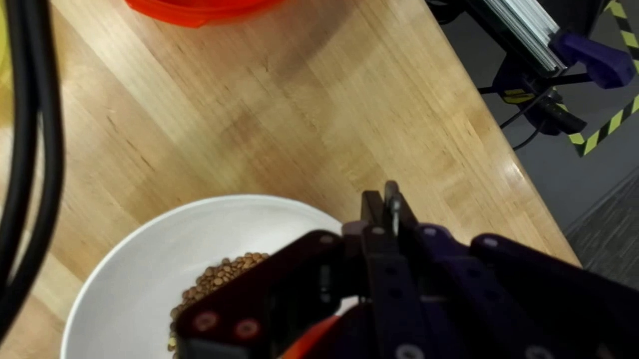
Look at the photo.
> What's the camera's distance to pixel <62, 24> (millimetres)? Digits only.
220
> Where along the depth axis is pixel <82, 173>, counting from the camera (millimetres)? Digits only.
234
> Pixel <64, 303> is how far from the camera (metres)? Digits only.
0.242
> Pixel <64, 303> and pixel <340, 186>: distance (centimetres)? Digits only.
20.2
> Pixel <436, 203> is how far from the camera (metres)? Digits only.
0.292
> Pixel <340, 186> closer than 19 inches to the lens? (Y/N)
Y.
